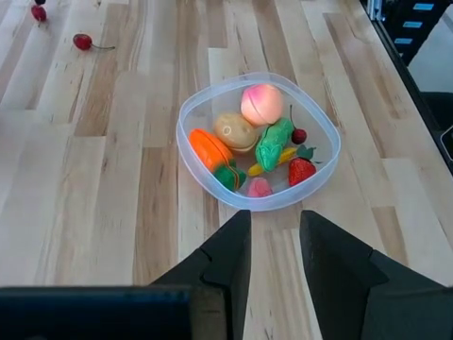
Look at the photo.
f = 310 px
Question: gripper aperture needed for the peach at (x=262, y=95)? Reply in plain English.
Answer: The width across the peach at (x=262, y=95) works out to 4.7 cm.

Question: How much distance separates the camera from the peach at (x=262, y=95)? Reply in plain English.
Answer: The depth at the peach at (x=262, y=95) is 33.8 cm.

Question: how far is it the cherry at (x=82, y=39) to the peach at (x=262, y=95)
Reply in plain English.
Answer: The estimated distance from the peach at (x=262, y=95) to the cherry at (x=82, y=39) is 30.7 cm.

